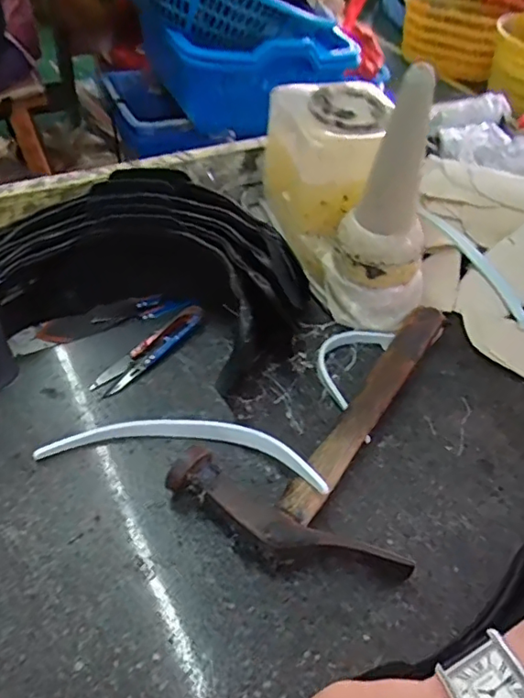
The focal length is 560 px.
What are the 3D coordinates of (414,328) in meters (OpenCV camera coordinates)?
(0.119, -0.016, 0.436)

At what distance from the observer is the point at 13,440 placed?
0.37 metres

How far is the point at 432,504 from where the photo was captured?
14.25 inches

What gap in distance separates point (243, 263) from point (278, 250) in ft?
0.13

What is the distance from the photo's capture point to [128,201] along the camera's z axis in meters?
0.45

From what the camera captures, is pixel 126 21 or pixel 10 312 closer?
pixel 10 312

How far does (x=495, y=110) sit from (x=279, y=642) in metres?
0.57

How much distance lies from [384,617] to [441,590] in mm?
39

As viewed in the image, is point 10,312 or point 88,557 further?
point 10,312

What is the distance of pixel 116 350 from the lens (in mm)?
428

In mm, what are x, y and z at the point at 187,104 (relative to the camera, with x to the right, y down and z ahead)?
(-149, -489, 1120)

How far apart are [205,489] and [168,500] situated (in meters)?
0.03

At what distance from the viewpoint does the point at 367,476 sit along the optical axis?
373 millimetres

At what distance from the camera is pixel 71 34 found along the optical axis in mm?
1403

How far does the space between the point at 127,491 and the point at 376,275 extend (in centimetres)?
23.6

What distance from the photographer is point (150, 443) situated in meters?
0.38

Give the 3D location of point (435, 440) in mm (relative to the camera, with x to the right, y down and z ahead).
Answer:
(122, 64, 393)

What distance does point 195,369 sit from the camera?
42.2 centimetres

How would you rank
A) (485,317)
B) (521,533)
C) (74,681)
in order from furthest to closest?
1. (485,317)
2. (521,533)
3. (74,681)

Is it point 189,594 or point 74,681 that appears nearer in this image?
point 74,681

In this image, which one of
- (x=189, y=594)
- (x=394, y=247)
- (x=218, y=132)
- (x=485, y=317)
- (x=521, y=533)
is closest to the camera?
(x=189, y=594)

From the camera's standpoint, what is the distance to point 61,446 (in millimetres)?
368

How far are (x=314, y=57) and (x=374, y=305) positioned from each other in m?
0.77
